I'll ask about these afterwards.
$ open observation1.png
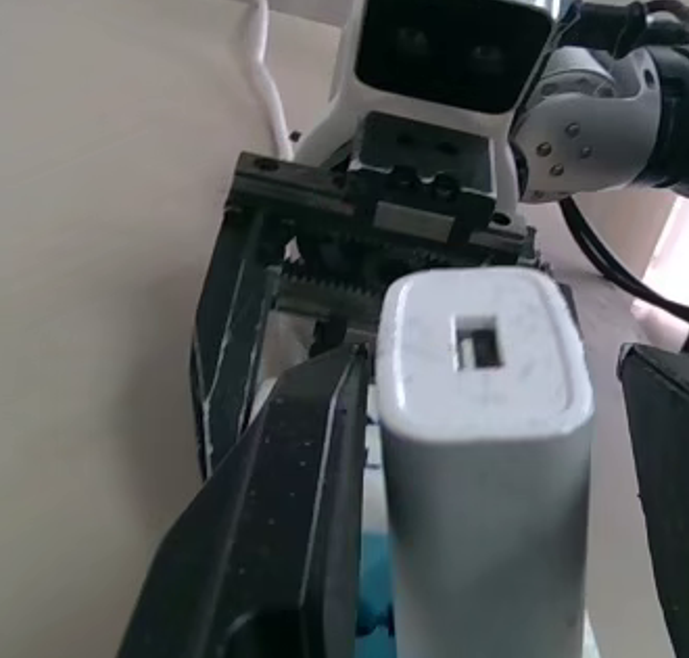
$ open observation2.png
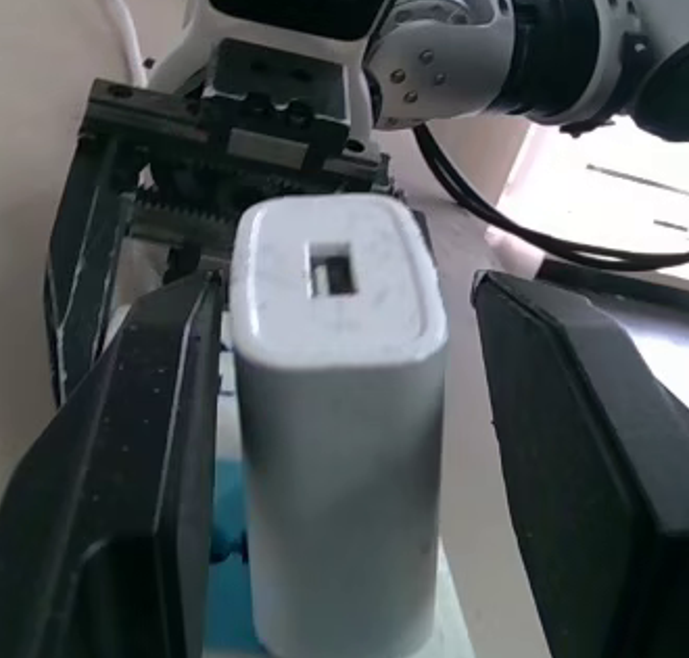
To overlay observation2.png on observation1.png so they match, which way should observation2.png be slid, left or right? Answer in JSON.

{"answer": "right"}

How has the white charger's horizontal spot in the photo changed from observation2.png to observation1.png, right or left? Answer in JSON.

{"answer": "right"}

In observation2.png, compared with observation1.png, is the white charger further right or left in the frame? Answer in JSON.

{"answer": "left"}

